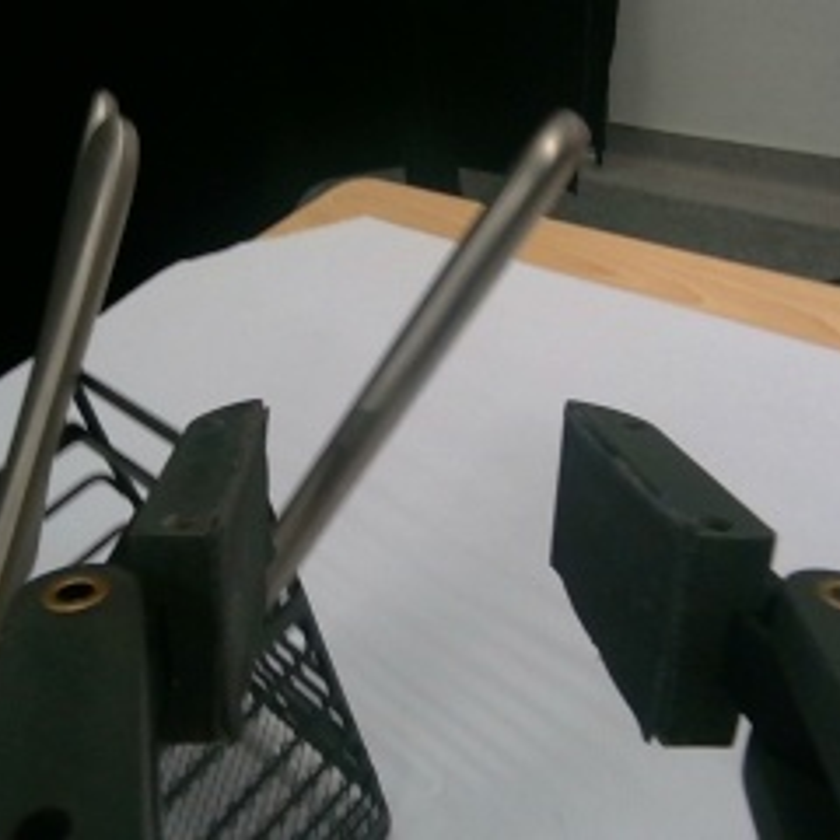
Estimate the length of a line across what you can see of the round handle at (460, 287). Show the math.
Physical span ≈ 7.0 cm
Edges: (277, 550), (580, 117)
Span in the image = √((580 - 277)² + (550 - 117)²) = 528 px
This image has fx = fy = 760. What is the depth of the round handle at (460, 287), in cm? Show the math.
Depth = focal length × physical span / span in the image = 760 × 7.0 / 528 = 10.1 cm
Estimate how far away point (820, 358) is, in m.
0.33
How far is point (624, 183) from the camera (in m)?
1.76
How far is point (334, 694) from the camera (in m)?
0.17
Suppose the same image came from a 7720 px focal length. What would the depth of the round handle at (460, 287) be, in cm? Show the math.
Depth = focal length × physical span / span in the image = 7720 × 7.0 / 528 = 102.3 cm
